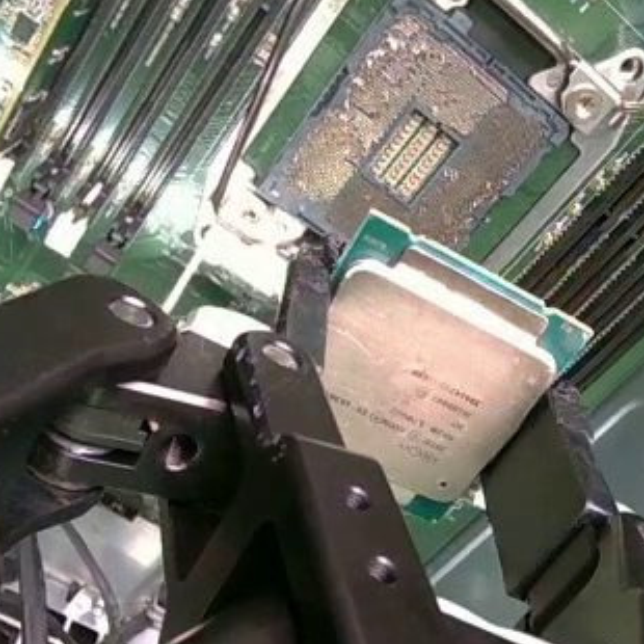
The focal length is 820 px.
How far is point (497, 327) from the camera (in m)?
0.142
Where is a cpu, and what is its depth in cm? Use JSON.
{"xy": [422, 364], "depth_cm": 14.3}
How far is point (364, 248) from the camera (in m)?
0.139
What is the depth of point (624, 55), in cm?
18.7
